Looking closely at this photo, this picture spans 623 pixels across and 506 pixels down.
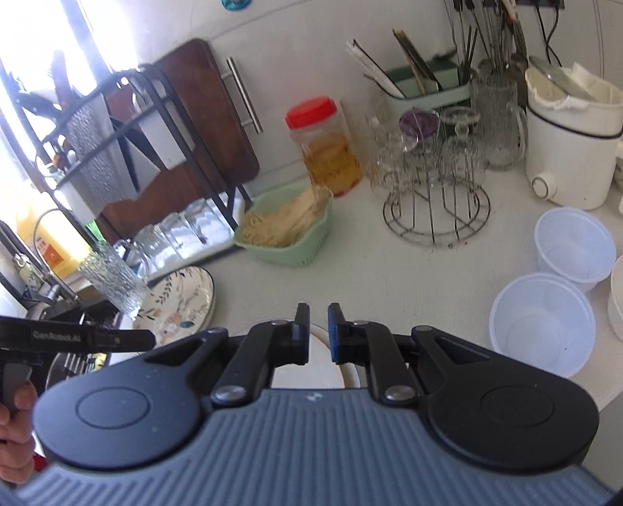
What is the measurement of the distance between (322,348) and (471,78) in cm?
49.3

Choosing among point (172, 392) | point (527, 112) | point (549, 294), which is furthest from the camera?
point (527, 112)

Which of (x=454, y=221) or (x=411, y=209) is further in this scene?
(x=411, y=209)

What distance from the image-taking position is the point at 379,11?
399 millimetres

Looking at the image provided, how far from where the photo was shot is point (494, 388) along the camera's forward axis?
4.9cm

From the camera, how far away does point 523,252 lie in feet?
0.989

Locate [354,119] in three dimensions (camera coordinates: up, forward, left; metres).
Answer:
(0.204, 0.460, -0.066)

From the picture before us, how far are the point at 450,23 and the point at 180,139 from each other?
1.748ft

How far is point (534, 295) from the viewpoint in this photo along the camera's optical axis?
0.237 meters

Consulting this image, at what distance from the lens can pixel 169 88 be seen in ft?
1.207

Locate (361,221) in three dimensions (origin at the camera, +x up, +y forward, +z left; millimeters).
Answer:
(27, 453, -74)

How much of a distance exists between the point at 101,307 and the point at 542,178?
38.45 inches

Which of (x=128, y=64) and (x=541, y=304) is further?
(x=128, y=64)

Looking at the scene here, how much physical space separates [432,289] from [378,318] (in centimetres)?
7.5

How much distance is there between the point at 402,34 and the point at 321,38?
0.485ft

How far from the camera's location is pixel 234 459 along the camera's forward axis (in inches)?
1.40

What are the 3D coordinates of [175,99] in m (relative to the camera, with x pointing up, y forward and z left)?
(0.221, 0.379, 0.222)

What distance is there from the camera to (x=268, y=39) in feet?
1.375

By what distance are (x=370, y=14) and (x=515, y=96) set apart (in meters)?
0.293

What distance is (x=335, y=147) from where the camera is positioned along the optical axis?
48.4 cm

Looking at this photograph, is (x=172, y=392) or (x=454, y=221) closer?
(x=172, y=392)

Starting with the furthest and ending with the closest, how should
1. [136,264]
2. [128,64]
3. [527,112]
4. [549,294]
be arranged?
[136,264] > [128,64] > [527,112] > [549,294]

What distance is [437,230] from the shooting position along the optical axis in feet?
1.255
